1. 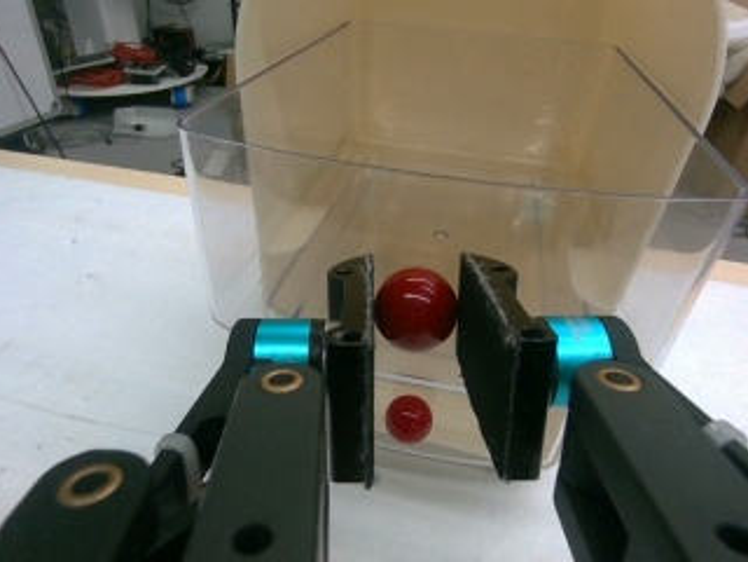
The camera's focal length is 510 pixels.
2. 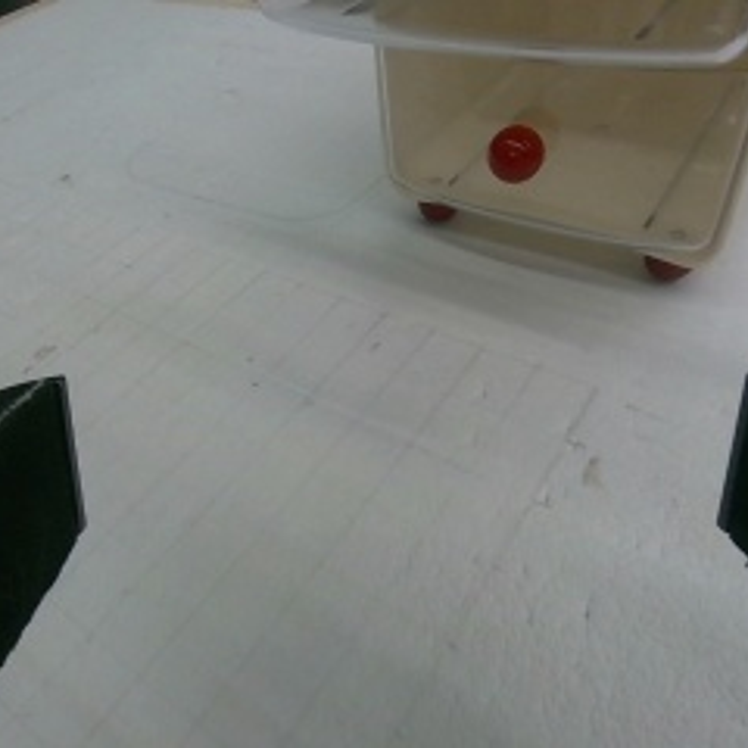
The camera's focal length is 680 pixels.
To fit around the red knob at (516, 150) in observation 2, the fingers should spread 1.7 cm.
